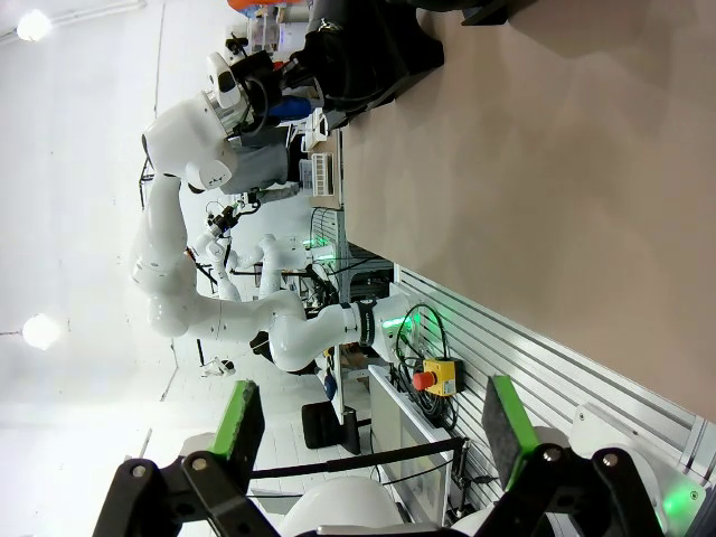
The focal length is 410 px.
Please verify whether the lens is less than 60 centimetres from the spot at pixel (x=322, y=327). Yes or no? no
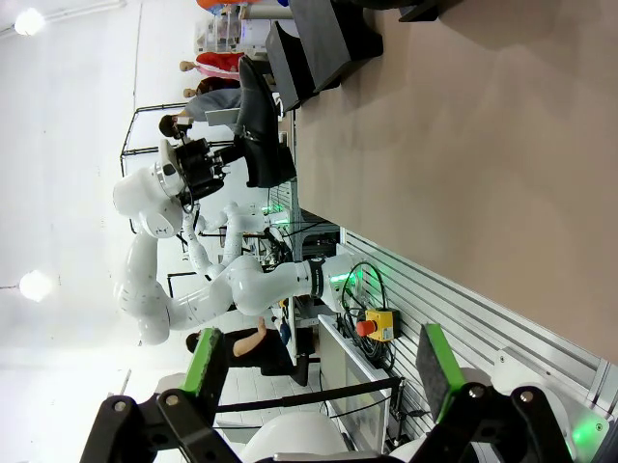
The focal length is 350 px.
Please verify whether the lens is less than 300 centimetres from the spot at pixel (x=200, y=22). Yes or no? no
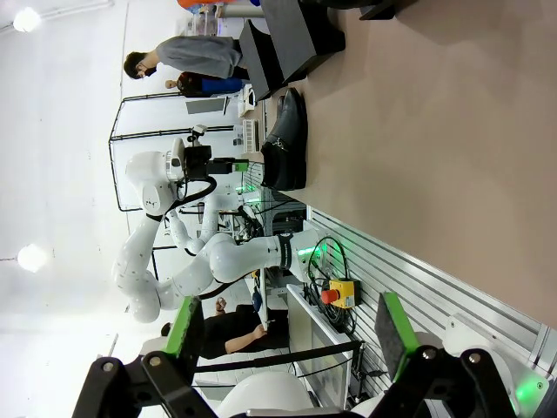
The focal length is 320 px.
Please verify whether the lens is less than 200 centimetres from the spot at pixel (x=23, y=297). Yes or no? no
